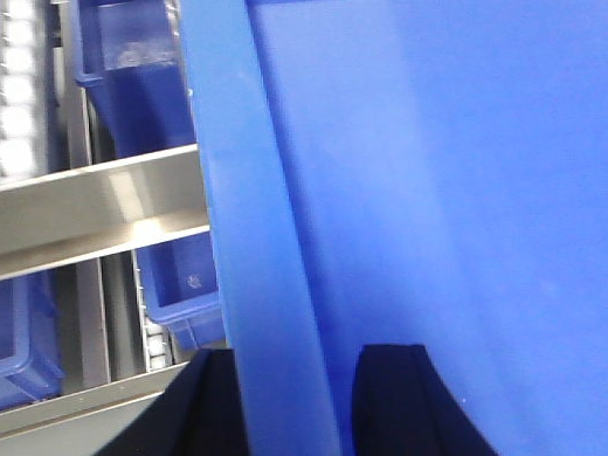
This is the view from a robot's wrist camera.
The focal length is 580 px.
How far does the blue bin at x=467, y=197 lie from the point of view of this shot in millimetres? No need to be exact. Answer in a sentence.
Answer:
The blue bin at x=467, y=197 sits about 288mm away.
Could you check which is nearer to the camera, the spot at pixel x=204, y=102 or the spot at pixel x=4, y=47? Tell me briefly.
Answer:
Should be the spot at pixel x=204, y=102.
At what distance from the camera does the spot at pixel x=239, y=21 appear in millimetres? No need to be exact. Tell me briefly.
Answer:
149mm from the camera.
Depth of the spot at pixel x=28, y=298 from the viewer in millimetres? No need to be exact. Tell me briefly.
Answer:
Roughly 732mm from the viewpoint.
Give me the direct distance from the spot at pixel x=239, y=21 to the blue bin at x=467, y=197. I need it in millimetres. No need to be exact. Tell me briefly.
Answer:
Estimated: 174mm.
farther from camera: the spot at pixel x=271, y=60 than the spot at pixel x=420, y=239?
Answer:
yes
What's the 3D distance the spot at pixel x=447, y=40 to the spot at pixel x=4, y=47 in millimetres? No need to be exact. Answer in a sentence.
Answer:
It comes to 353mm.
